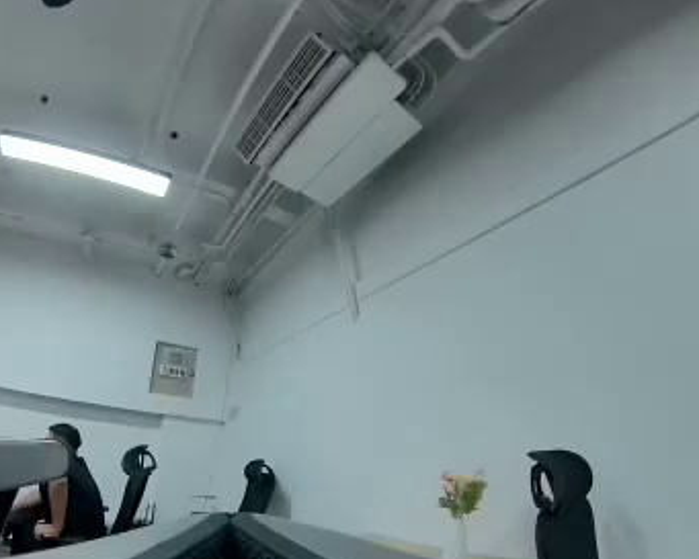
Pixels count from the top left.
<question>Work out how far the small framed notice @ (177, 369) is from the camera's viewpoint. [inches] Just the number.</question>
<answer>103.6</answer>
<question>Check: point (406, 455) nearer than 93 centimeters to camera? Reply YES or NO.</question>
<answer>NO</answer>
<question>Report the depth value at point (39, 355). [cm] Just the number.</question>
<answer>174.6</answer>
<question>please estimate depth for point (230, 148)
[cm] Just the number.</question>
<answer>234.3</answer>
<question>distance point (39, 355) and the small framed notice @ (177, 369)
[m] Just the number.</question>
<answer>1.358</answer>
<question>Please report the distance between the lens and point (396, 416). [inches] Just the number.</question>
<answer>61.2</answer>
